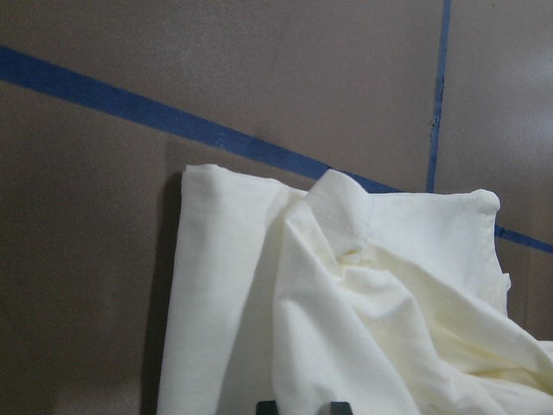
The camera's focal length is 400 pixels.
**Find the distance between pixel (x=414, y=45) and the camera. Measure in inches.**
around 10.2 inches

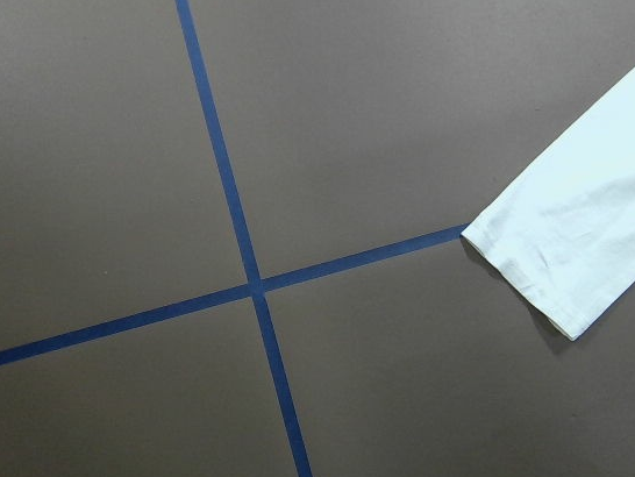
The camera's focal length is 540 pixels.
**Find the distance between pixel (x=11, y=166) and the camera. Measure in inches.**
around 16.5 inches

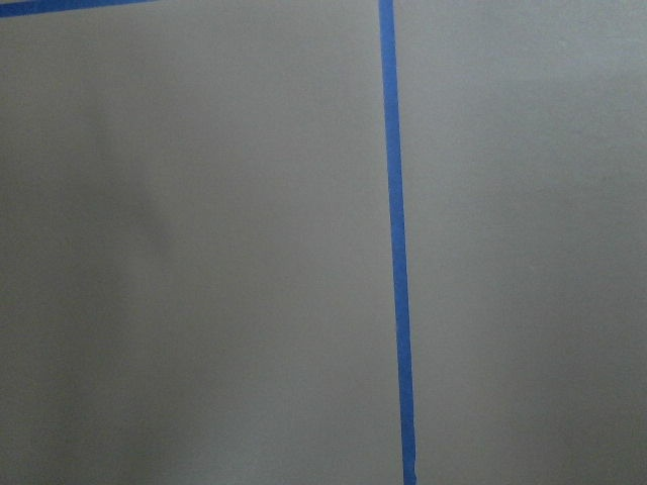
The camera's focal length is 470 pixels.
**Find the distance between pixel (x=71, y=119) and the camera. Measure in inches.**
around 13.6 inches

